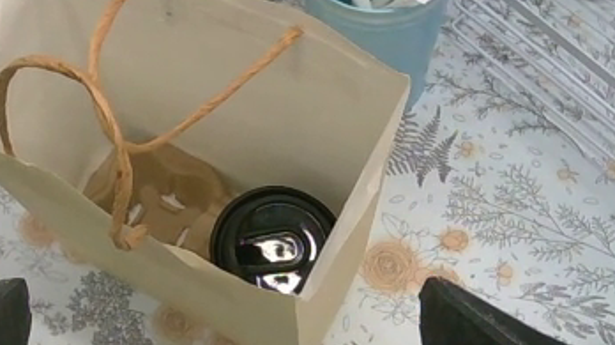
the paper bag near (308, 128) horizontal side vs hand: right
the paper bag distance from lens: 39.4 cm
